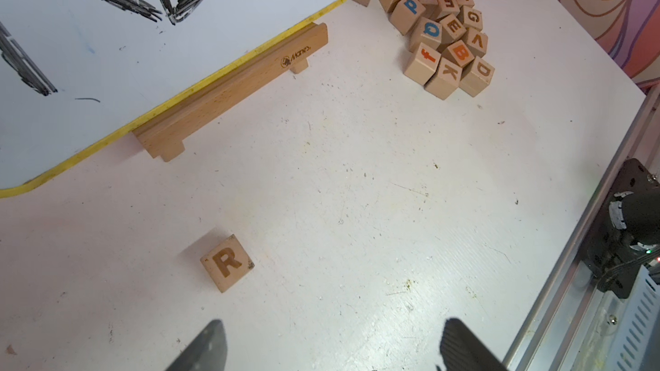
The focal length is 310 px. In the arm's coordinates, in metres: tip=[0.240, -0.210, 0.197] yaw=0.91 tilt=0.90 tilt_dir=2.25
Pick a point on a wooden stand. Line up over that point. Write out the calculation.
Wooden stand: at (236, 95)
Where the gripper would land: (272, 314)
Error right in the picture ≈ -0.047 m
Error up in the picture ≈ 0.162 m
Picture right, in the arm's axes = (cos(yaw), sin(yaw)) = (cos(0.91), sin(0.91)) = (0.614, 0.790)
Picture up, in the arm's axes = (-sin(yaw), cos(yaw)) = (-0.790, 0.614)
Move = error right × picture right + error up × picture up = -0.047 × (0.614, 0.790) + 0.162 × (-0.790, 0.614) = (-0.157, 0.062) m
Goal = tip + move = (0.240, -0.210) + (-0.157, 0.062) = (0.083, -0.148) m
Distance to move = √((-0.157)² + 0.062²) = 0.169 m
Lined up to begin with (within 0.02 m)? 0.169 ≥ 0.02, so no
